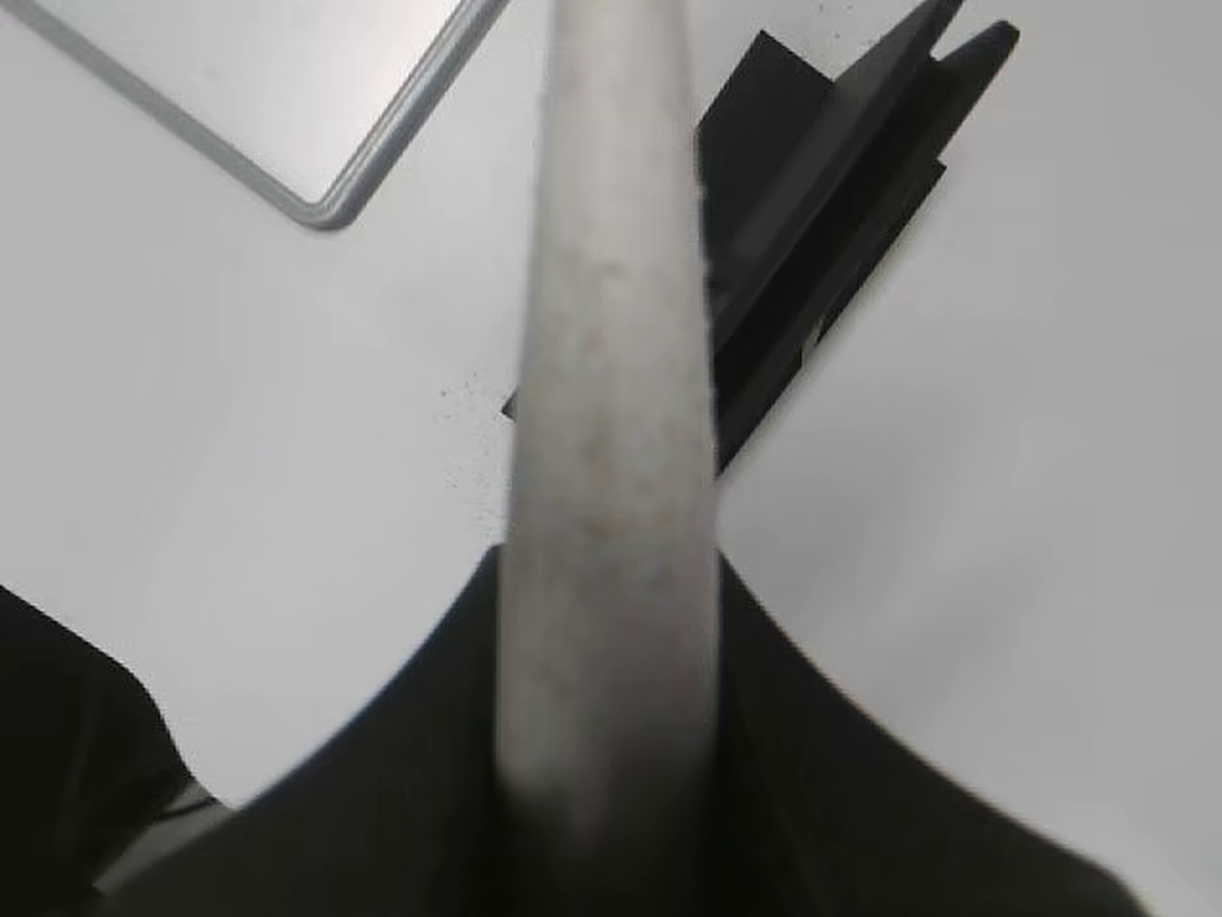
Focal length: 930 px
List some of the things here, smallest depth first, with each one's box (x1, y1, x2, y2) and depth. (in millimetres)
1. black plastic part: [697, 0, 1018, 468], 230 mm
2. metal tray: [0, 0, 504, 229], 316 mm

